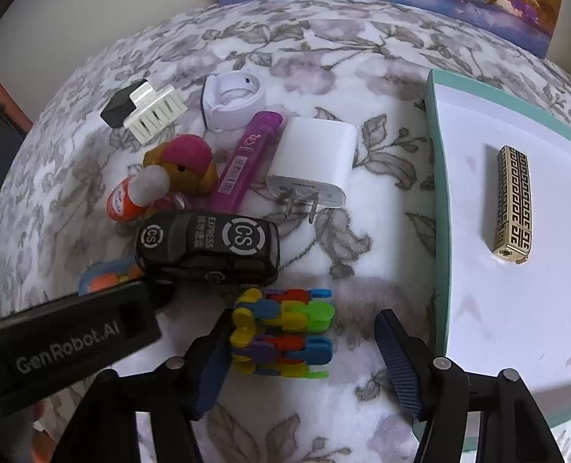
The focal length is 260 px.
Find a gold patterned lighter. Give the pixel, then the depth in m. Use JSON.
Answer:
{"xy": [512, 204], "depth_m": 0.103}

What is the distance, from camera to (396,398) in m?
0.10

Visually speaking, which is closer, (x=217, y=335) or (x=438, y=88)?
(x=217, y=335)

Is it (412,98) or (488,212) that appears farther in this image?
(412,98)

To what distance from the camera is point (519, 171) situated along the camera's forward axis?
0.11 meters

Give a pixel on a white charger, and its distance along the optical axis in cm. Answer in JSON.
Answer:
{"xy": [313, 163], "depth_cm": 12.2}

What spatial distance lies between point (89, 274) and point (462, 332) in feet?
0.73

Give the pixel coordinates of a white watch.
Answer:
(232, 99)

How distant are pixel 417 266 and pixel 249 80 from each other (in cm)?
18.4

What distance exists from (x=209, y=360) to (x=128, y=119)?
0.625 feet

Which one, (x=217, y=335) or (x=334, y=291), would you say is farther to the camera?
(x=334, y=291)

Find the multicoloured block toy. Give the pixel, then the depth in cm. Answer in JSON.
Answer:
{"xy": [284, 337], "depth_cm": 9.5}

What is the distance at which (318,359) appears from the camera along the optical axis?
93mm

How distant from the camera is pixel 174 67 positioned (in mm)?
216

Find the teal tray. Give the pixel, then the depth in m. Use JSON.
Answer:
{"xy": [440, 219], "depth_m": 0.111}

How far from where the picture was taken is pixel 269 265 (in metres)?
0.11

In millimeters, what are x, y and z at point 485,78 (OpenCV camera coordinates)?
(201, -165, 164)

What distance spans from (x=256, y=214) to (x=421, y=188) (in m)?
0.10

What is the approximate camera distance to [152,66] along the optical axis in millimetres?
255

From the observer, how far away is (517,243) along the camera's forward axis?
9.5 centimetres

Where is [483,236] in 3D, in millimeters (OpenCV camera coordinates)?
(115, 1, 116)

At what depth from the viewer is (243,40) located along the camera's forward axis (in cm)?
21.3

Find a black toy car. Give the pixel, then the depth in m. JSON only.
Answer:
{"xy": [208, 245], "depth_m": 0.102}
